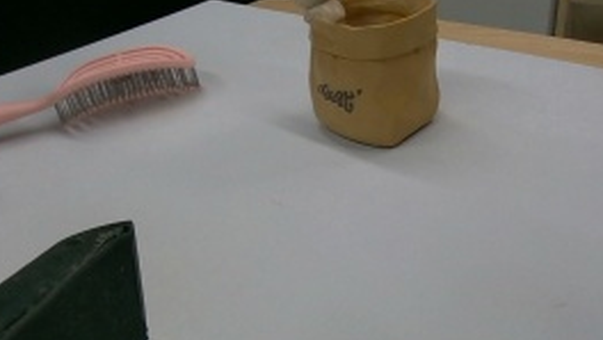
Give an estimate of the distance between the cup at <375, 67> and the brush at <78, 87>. Approx. 26.0 centimeters.
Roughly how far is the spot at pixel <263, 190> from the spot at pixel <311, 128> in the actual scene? Approx. 7.3 centimeters.
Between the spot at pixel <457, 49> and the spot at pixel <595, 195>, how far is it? Approx. 22.1 centimeters.
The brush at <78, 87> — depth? Approx. 41.9 centimeters.
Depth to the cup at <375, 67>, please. Approx. 28.1 centimeters.
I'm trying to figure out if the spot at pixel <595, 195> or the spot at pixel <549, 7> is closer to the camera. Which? The spot at pixel <595, 195>.
